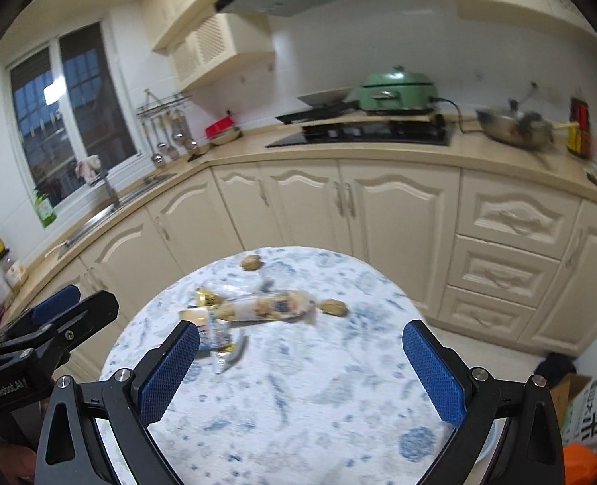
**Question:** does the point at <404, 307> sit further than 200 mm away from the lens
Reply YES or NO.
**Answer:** YES

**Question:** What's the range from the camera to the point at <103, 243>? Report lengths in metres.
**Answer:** 0.902 m.

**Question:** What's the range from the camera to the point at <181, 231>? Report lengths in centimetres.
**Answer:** Roughly 122.8 cm from the viewpoint.

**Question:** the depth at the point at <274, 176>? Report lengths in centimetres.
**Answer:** Estimated at 101.7 cm.

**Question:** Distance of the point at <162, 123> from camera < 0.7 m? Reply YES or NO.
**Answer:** NO

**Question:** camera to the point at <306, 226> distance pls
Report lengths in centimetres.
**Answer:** About 108.6 cm from the camera.

